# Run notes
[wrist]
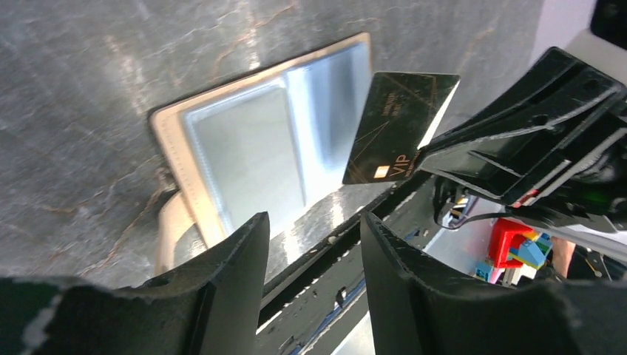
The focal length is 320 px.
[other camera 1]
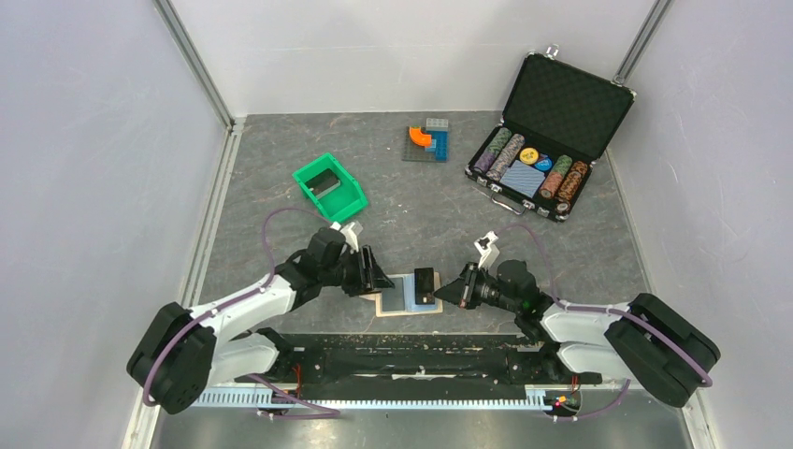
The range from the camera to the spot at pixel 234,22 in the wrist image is 15.3 cm.
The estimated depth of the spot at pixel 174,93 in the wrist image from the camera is 14.4 cm.
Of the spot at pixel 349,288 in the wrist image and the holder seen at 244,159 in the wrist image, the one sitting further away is the spot at pixel 349,288 in the wrist image.
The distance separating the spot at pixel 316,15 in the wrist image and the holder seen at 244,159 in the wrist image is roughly 9.6 cm.
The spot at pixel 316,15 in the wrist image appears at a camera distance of 18.9 cm.
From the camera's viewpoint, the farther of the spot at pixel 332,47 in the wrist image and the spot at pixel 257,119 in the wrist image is the spot at pixel 332,47 in the wrist image.
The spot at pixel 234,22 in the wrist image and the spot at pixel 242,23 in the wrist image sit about 0.5 cm from each other.
